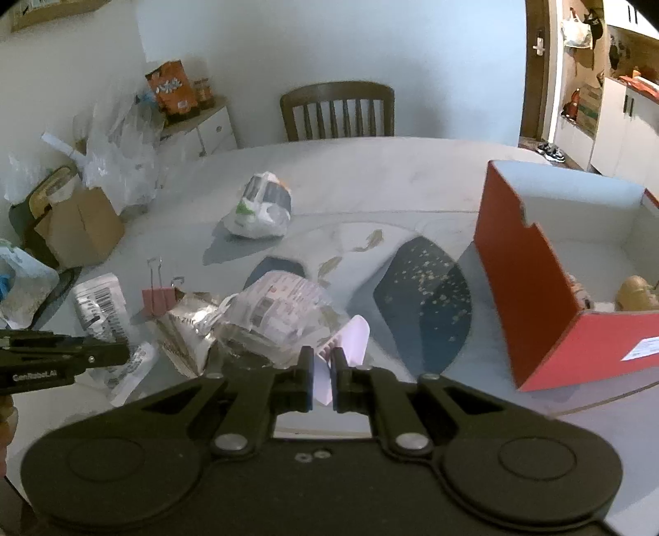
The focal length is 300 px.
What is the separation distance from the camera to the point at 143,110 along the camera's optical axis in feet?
1.857

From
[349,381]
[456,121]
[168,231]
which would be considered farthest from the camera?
[456,121]

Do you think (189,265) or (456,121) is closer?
(189,265)

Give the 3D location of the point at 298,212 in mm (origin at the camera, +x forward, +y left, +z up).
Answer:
(435, 34, 99)

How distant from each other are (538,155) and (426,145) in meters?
0.270

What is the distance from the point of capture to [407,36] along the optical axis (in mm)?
864

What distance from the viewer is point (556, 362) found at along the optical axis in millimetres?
171

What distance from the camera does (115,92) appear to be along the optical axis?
47.2 cm

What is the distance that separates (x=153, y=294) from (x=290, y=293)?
181mm

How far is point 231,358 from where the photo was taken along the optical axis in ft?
0.798

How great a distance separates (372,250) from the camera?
1.173 feet

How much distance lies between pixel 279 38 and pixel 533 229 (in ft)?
3.979

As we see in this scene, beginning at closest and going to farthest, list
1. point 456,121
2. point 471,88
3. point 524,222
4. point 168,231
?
point 524,222 → point 168,231 → point 471,88 → point 456,121

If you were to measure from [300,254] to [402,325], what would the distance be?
15.4cm

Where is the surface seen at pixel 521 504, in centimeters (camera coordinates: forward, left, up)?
(3.2, -3.2, -3.6)

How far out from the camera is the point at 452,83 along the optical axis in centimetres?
97.5

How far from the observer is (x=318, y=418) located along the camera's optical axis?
228 millimetres

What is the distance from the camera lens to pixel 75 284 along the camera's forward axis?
407 mm

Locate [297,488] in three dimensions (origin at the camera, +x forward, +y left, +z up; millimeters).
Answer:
(43, 4, -35)

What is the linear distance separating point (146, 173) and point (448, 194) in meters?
0.602

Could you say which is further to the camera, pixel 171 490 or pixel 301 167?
pixel 301 167

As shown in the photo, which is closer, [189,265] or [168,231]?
[189,265]

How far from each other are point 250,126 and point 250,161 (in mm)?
777
